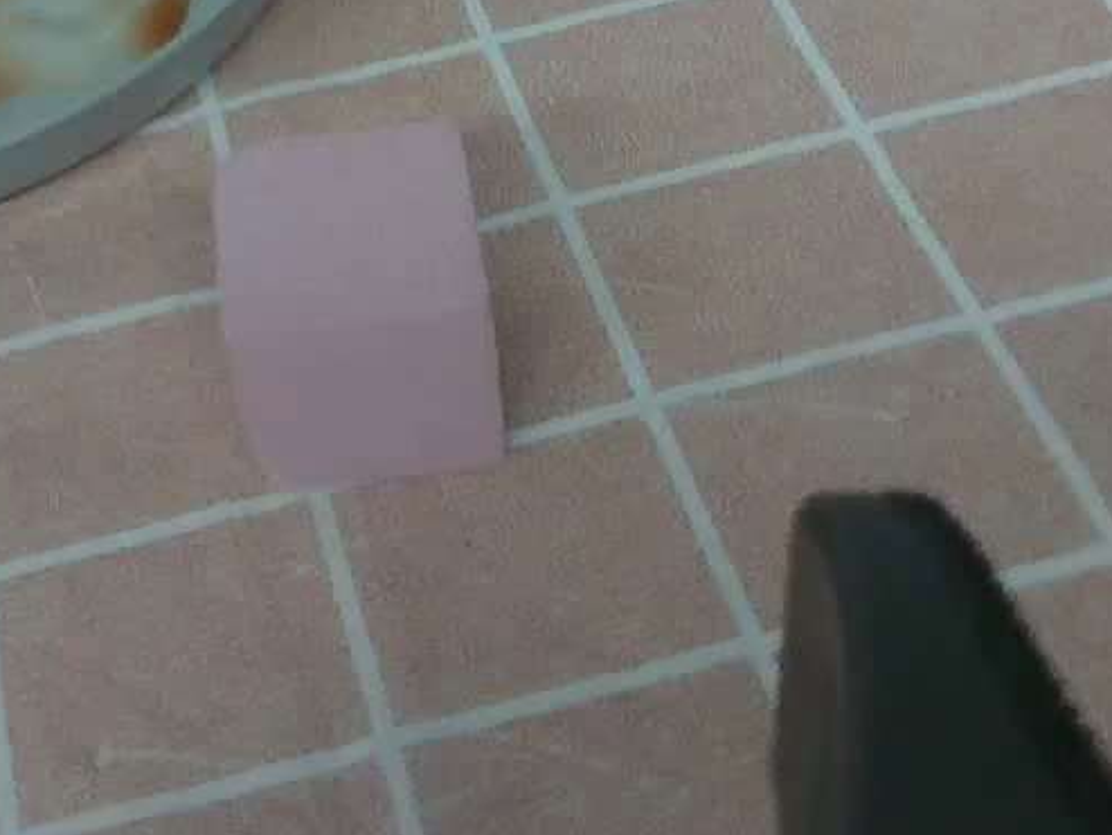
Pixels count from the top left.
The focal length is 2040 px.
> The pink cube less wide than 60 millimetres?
Yes
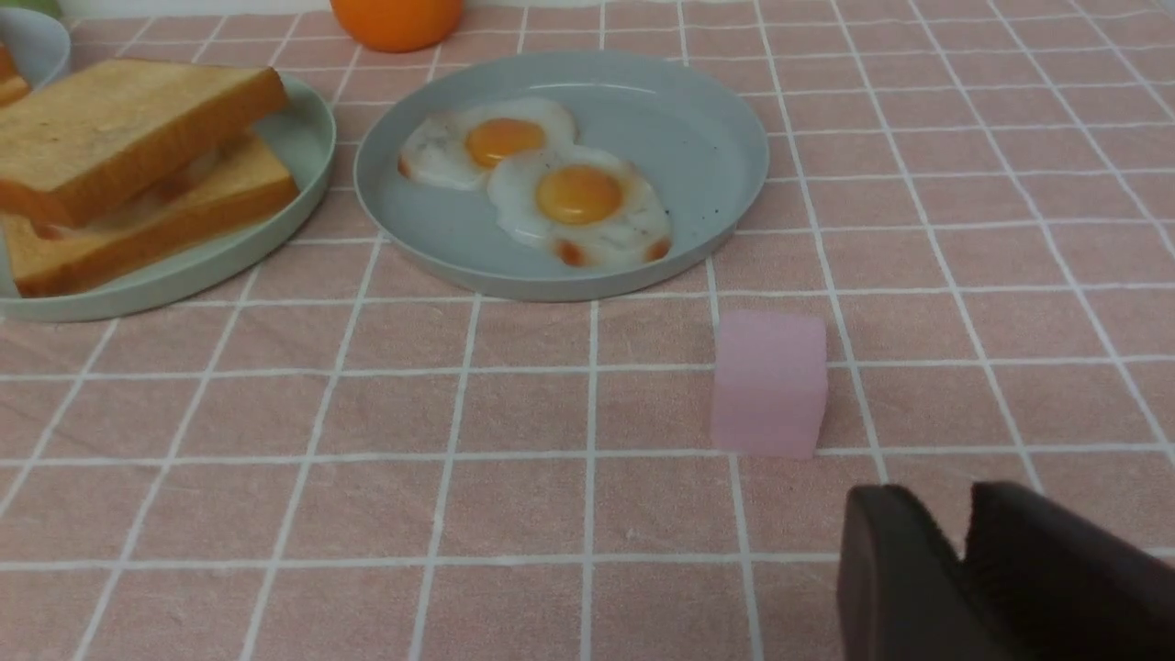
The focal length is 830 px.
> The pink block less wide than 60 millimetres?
Yes
